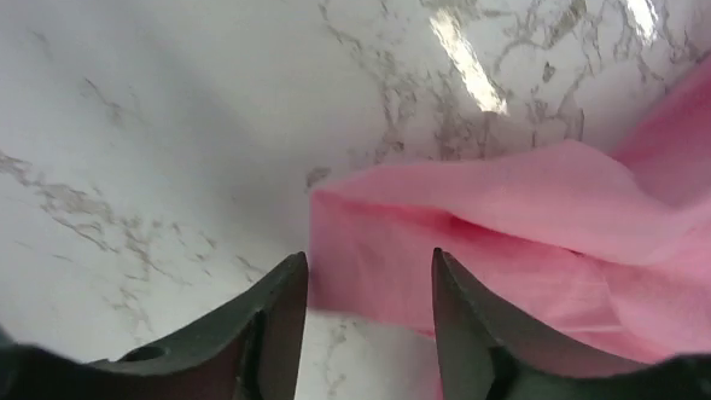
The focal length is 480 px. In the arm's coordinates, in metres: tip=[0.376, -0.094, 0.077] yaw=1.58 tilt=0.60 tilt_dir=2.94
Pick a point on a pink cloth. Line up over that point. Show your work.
Pink cloth: at (622, 249)
Where the gripper would land: (354, 224)
Gap right in the picture: about 0.115 m
Gap up in the picture: about -0.015 m
Picture right, in the arm's axes = (cos(yaw), sin(yaw)) = (cos(1.58), sin(1.58)) = (-0.009, 1.000)
Picture up, in the arm's axes = (-sin(yaw), cos(yaw)) = (-1.000, -0.009)
Move = gap right * picture right + gap up * picture up = 0.115 * (-0.009, 1.000) + (-0.015) * (-1.000, -0.009) = (0.014, 0.115) m
New position = tip + move = (0.376, -0.094) + (0.014, 0.115) = (0.390, 0.021) m
Length of the move = sqrt(0.014^2 + 0.115^2) = 0.116 m
Lined up before the move (within 0.02 m)? 0.116 >= 0.02, so no
